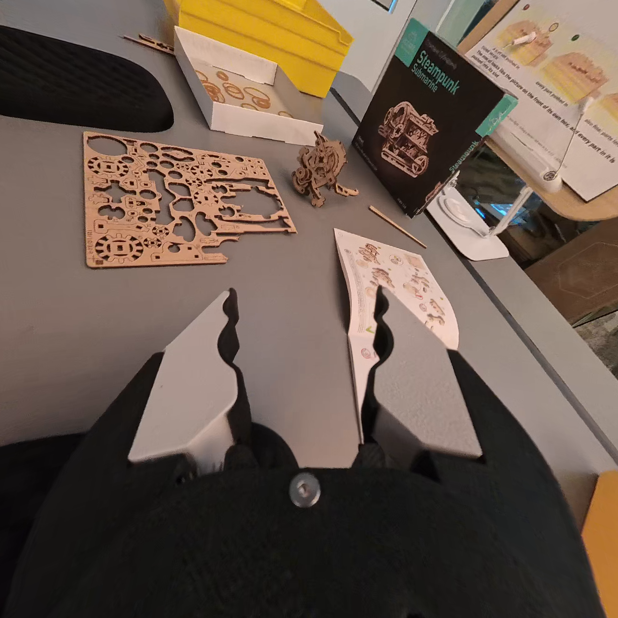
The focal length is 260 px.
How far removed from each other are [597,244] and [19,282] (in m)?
2.928

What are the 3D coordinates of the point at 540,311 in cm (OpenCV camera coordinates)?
(38.6, 0.5, 43.1)

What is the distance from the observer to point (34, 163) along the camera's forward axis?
0.700 feet

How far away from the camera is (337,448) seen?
0.189m

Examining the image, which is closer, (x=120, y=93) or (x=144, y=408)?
(x=144, y=408)

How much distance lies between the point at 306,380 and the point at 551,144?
413 millimetres

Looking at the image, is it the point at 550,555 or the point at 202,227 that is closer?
the point at 550,555

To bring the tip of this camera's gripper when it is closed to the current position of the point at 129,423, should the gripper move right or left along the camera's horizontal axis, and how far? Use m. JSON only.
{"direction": "left", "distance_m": 0.044}

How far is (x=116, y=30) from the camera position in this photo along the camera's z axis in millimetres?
370

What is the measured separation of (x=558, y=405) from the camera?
0.318 meters

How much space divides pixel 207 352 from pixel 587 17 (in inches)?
21.80

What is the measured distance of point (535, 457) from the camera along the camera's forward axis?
0.059m

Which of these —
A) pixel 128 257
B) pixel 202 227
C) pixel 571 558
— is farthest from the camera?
pixel 202 227

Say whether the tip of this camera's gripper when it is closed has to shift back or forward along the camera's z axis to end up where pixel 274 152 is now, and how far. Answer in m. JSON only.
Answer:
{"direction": "forward", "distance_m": 0.212}

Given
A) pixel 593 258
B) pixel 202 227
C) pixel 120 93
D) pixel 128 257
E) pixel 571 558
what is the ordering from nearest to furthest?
pixel 571 558
pixel 128 257
pixel 202 227
pixel 120 93
pixel 593 258

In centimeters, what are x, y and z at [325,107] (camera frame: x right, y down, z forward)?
(3.3, -41.4, 53.2)

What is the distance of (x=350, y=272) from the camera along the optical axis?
27.5cm

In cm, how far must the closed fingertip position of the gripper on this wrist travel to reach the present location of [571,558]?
13.1

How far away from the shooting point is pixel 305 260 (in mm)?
278

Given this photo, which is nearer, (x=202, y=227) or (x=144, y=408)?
(x=144, y=408)

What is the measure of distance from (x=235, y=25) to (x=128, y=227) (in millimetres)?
411

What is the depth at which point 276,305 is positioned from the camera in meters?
0.234

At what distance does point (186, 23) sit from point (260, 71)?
0.124m

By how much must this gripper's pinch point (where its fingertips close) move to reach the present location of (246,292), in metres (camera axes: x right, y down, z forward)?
(-0.054, -0.001, 0.075)

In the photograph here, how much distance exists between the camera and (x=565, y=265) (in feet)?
6.775

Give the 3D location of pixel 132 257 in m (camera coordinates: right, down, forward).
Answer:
(-0.138, -0.040, 0.203)

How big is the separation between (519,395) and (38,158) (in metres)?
0.528
